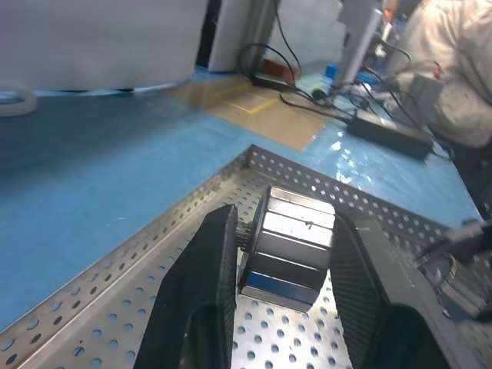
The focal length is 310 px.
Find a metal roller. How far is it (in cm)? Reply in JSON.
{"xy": [286, 242], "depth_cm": 8.8}
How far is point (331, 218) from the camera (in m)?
0.09
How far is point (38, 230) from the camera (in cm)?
27.1
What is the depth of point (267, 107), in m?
0.78
